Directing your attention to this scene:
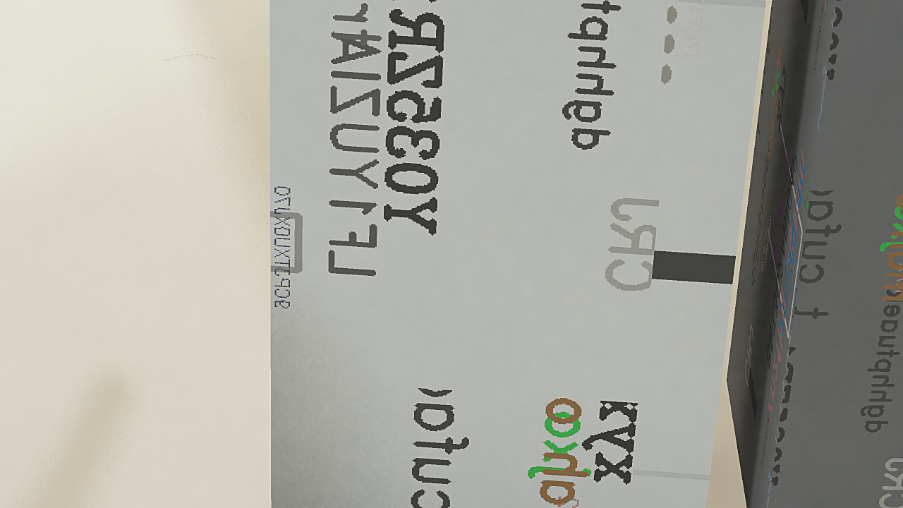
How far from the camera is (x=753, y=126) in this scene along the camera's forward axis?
78.3cm

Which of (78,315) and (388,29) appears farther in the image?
(78,315)

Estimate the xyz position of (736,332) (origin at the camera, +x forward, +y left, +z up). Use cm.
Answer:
(68.1, -6.6, -1.8)

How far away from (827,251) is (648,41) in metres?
0.059

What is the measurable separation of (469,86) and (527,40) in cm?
1.6

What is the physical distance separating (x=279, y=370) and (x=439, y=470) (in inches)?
1.69

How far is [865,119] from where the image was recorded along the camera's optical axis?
57.0 centimetres

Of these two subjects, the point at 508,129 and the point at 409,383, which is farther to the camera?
the point at 409,383

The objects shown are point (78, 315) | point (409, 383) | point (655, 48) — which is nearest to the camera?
point (655, 48)

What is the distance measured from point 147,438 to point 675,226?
0.148m

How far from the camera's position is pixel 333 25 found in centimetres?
57.1

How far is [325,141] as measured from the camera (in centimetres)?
58.7

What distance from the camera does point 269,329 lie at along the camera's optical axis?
0.709 m

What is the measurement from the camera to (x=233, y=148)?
2.517 feet

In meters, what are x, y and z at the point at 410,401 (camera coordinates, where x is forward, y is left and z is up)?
(0.627, 0.009, -0.031)

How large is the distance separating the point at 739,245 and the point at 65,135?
0.178 metres

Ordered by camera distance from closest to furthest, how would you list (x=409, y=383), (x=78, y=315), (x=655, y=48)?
1. (x=655, y=48)
2. (x=409, y=383)
3. (x=78, y=315)

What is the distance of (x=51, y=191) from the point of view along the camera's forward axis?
0.749 meters

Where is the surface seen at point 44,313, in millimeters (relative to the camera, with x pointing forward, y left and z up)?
(710, 98, -14)

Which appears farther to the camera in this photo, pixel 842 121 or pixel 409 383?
pixel 409 383

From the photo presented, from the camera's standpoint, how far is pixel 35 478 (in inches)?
26.11

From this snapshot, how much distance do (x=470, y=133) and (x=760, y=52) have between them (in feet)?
0.801

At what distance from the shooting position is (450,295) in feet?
1.998
